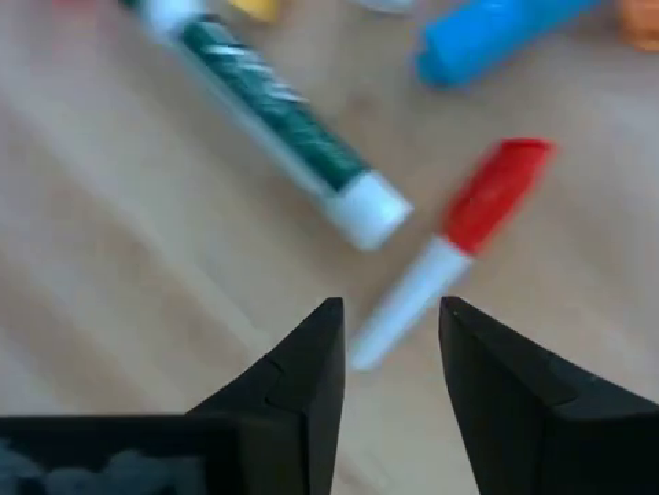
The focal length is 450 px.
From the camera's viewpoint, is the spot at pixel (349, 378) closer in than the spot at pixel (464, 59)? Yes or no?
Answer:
No.
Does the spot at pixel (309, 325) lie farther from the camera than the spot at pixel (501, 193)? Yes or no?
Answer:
No.
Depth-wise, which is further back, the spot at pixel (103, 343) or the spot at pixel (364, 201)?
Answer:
The spot at pixel (103, 343).
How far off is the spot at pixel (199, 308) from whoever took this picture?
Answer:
15.8cm.
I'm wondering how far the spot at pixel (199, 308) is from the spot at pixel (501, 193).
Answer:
10.6cm.
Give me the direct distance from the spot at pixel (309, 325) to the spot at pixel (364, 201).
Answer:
4.3cm.
